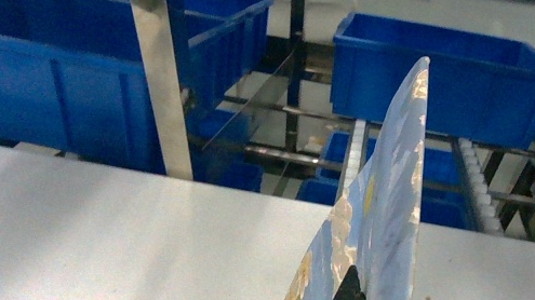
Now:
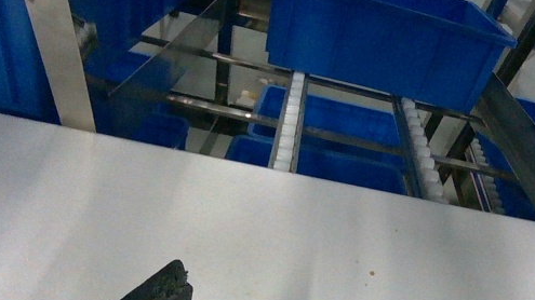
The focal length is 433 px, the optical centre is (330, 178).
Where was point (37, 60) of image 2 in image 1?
[148, 125]
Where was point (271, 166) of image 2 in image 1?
[337, 205]
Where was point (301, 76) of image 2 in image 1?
[362, 123]
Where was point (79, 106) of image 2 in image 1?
[181, 160]
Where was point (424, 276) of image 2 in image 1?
out of view
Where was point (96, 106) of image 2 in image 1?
[193, 159]
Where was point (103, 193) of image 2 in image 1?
[199, 230]
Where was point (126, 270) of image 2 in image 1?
[219, 292]
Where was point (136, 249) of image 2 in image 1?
[226, 276]
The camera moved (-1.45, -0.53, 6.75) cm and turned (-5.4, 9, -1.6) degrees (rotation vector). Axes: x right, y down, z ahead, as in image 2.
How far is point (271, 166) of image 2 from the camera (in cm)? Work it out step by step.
In image 1: (337, 205)
Lens distortion: small
Without the rotation = (337, 205) rotated by (5.4, -9, 1.6) degrees = (268, 163)
Shift in x = 268 - 271 = -3 px, too small to triangulate
Depth by eye ≈ 59.6 cm
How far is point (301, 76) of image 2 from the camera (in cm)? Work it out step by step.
In image 1: (362, 123)
Lens distortion: small
Without the rotation = (362, 123) rotated by (5.4, -9, 1.6) degrees = (296, 81)
Shift in x = 296 - 301 = -5 px, too small to triangulate
Depth by eye ≈ 83.2 cm
